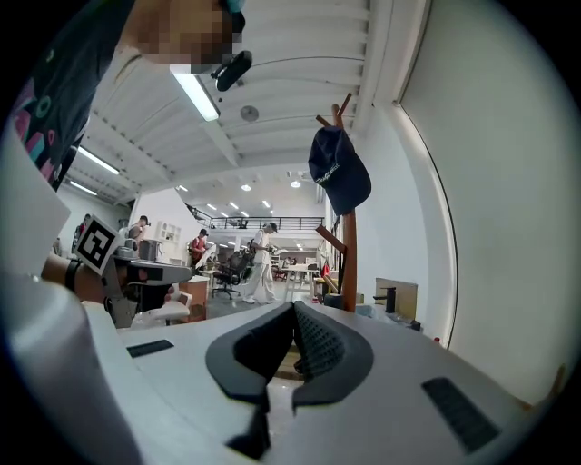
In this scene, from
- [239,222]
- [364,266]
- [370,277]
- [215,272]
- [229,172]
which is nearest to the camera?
[370,277]

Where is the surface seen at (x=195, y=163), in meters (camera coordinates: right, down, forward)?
(-2.139, -1.545, 2.432)

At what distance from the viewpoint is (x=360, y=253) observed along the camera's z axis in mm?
1768

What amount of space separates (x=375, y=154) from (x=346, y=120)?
0.790m

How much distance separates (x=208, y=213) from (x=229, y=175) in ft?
7.770

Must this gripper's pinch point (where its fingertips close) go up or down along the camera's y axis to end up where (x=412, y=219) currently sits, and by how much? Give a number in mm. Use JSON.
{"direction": "up", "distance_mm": 148}

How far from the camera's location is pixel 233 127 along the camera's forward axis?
169.4 cm

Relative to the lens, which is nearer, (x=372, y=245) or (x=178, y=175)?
(x=372, y=245)

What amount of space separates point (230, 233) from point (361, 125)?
4272 millimetres

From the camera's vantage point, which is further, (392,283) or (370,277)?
(370,277)

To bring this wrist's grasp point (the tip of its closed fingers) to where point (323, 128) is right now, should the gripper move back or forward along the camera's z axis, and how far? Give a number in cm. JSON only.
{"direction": "forward", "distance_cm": 25.1}

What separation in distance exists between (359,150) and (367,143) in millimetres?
346

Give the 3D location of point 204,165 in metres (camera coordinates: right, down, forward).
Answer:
(-1.936, -1.482, 2.510)

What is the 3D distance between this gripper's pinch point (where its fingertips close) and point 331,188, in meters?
0.300

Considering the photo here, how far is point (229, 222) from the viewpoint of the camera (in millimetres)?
4220

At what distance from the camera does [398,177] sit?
0.875 metres

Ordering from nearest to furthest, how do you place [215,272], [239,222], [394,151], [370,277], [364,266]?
[394,151] → [370,277] → [364,266] → [215,272] → [239,222]

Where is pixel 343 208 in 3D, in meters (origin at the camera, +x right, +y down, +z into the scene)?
(0.121, -0.061, 0.319)

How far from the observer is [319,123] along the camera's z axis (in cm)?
164.1

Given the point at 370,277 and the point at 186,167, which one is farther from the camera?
the point at 186,167

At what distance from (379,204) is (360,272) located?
0.924 meters

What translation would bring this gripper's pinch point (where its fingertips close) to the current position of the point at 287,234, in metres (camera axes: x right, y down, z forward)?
(-0.198, -0.019, 4.336)

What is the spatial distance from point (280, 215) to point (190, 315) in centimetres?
359.4

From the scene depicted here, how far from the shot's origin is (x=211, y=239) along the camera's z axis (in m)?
4.221

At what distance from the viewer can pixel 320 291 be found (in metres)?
2.698

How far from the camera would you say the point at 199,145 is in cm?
197.5

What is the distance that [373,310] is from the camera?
0.887m
